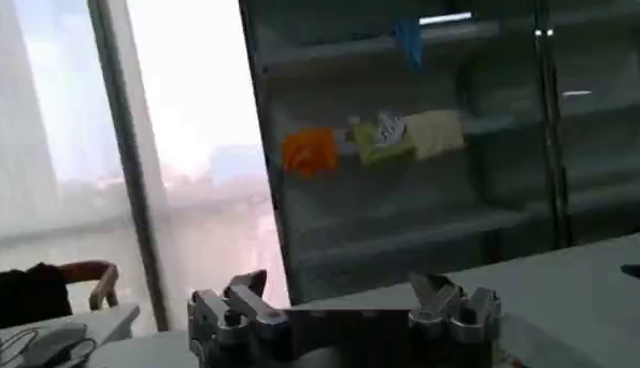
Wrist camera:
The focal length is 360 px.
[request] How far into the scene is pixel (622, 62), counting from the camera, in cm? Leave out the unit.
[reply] 175.7
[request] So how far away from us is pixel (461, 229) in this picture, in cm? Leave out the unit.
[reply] 126.5
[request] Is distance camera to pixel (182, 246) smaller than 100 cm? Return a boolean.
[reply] False
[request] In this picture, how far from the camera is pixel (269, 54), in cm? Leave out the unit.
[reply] 122.0
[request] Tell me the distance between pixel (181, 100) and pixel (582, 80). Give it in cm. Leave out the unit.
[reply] 196.1
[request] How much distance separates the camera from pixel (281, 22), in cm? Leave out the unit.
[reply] 158.4
